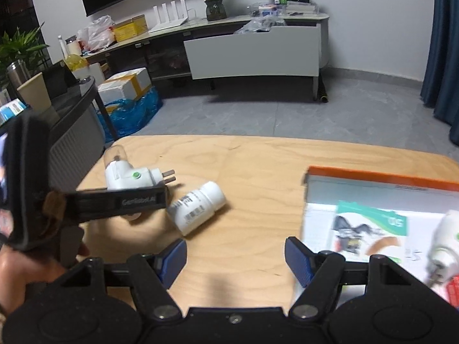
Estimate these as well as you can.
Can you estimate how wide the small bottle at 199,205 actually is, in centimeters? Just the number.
3.2

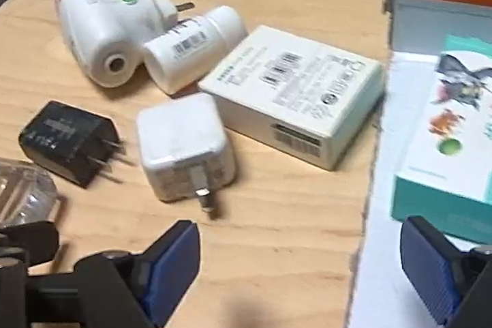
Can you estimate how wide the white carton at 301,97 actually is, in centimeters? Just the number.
7.9

